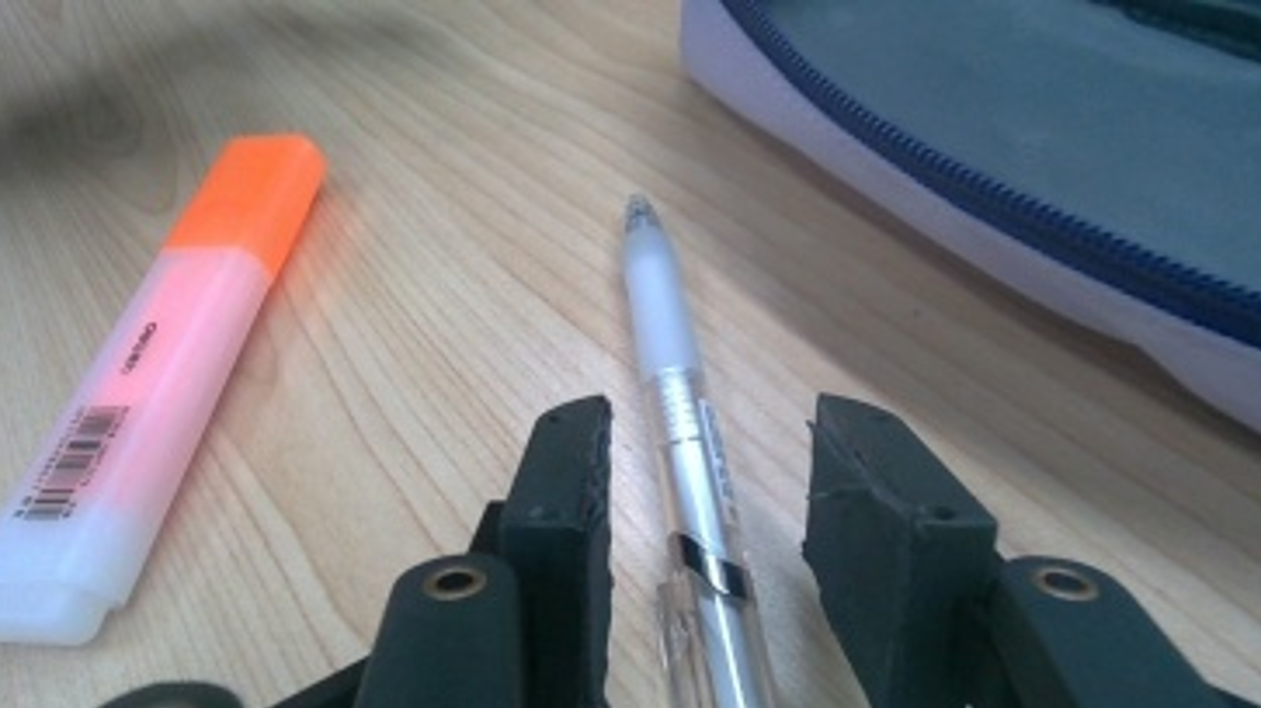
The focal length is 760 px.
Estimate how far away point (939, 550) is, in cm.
6.9
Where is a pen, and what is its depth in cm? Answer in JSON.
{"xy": [53, 567], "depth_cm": 12.0}
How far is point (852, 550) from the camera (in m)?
0.082
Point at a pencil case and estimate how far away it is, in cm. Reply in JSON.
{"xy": [1127, 147], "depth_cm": 15.7}
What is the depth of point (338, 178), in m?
0.197
